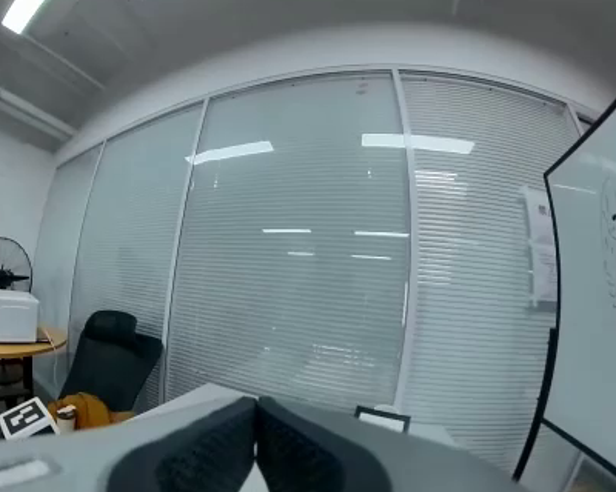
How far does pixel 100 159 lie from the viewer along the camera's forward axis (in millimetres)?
1462

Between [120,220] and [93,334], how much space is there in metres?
0.77

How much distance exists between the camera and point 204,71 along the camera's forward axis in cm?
144.2

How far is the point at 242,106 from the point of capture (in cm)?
126.3

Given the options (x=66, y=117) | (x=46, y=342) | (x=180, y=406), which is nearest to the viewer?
(x=180, y=406)

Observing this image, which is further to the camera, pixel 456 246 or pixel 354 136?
pixel 354 136

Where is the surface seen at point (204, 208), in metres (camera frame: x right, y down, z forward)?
(-0.525, -0.208, 1.122)

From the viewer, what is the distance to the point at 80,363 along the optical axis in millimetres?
724

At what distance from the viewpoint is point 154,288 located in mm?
1052

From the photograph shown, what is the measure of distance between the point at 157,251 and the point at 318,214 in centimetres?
87.6

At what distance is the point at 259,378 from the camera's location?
0.87 meters

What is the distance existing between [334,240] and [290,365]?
54.4 cm

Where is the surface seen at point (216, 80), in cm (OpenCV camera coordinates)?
(-56.4, -116.0, 137.7)

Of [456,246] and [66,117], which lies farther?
[66,117]

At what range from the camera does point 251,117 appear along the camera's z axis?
1.22 m

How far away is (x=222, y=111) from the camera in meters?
1.28

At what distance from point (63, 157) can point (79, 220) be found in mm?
1207

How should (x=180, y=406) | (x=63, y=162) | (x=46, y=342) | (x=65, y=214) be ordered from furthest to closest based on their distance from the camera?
(x=63, y=162) > (x=65, y=214) > (x=46, y=342) > (x=180, y=406)

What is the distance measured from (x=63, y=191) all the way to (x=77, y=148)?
1.621 ft

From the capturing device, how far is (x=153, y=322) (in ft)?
3.30

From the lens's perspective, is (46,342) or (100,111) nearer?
(46,342)

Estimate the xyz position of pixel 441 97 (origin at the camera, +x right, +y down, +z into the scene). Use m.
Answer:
(0.700, -0.765, 1.083)

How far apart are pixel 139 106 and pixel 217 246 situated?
1586mm
